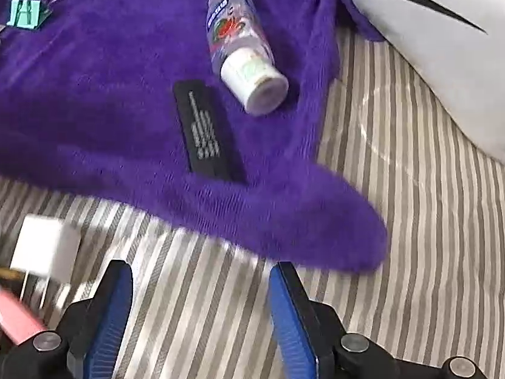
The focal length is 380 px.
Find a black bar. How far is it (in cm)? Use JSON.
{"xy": [207, 137], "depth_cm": 20.0}
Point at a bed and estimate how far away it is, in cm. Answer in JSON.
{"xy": [467, 279], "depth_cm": 16.0}
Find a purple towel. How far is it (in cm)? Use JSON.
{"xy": [96, 102], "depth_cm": 23.7}
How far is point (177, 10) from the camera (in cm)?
28.1
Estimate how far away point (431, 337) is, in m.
0.148
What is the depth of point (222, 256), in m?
0.182
